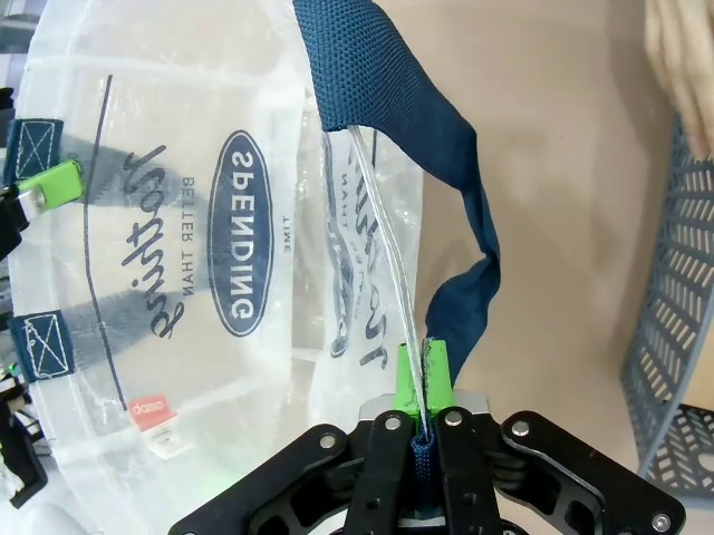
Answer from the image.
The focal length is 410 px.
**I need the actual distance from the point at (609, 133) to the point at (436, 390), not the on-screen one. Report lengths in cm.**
26.7 cm

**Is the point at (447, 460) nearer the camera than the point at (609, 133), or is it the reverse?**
The point at (447, 460)

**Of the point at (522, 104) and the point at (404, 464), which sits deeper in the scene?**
The point at (522, 104)

